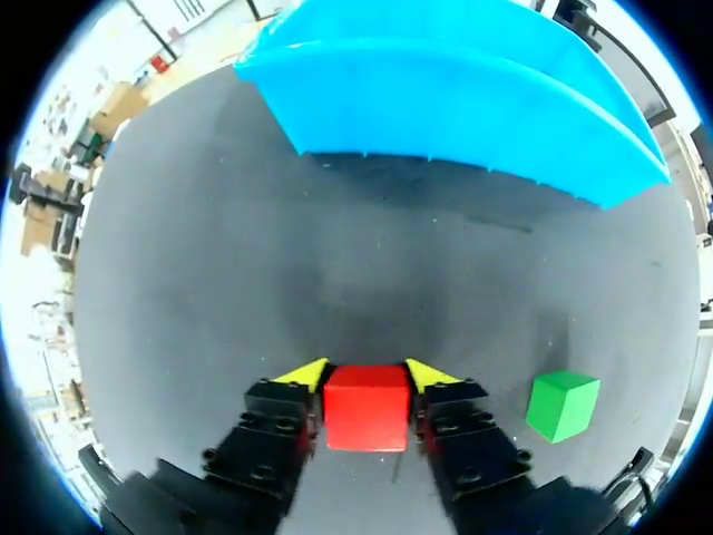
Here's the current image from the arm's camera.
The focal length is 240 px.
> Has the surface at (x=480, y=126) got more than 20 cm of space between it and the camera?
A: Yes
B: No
B
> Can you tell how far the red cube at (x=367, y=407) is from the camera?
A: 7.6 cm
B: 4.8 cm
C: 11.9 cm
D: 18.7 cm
A
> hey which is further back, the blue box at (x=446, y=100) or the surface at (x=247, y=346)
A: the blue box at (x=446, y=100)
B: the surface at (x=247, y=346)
B
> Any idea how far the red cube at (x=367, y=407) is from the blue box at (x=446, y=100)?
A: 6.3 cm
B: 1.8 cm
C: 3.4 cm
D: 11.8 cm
D
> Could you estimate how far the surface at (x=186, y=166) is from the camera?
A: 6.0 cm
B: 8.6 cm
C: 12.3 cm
C
